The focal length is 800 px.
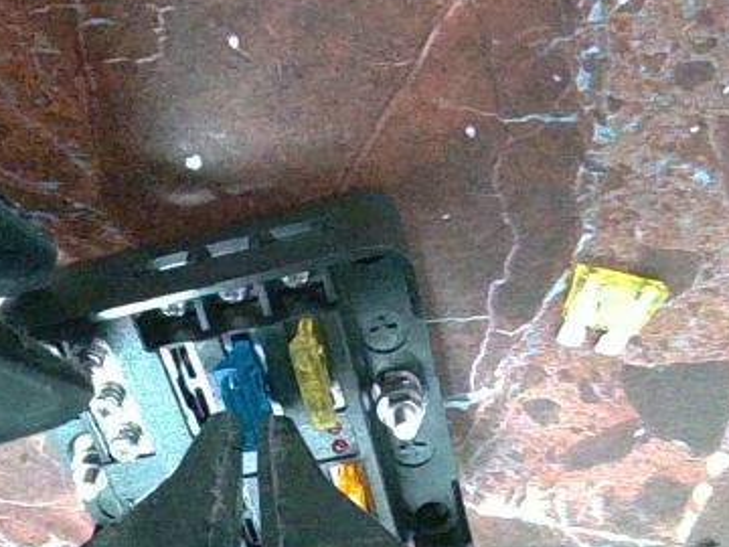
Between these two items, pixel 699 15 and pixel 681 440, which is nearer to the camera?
pixel 699 15

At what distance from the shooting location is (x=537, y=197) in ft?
0.545

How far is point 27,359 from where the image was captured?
0.384 ft

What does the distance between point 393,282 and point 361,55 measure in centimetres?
4.3

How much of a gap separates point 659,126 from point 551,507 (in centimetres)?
9.4

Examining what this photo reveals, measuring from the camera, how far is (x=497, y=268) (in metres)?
0.172

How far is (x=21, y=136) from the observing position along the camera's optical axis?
6.12 inches

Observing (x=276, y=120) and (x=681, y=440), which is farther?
(x=681, y=440)

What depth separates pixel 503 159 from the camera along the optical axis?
16.3 centimetres

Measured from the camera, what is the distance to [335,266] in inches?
5.81

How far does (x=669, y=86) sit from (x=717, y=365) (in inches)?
2.52

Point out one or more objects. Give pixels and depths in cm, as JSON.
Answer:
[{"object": "fuses", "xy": [308, 367], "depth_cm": 15.0}, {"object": "table", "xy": [416, 1], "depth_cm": 15.0}]

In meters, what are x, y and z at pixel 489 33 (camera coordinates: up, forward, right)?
(0.044, 0.153, 0.022)

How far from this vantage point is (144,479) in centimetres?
16.2

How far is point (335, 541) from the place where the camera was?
0.082 metres

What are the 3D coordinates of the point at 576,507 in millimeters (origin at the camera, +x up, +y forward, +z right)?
(-58, 199, 51)

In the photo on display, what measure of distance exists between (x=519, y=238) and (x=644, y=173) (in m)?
0.026

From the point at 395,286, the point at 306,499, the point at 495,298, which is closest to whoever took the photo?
the point at 306,499
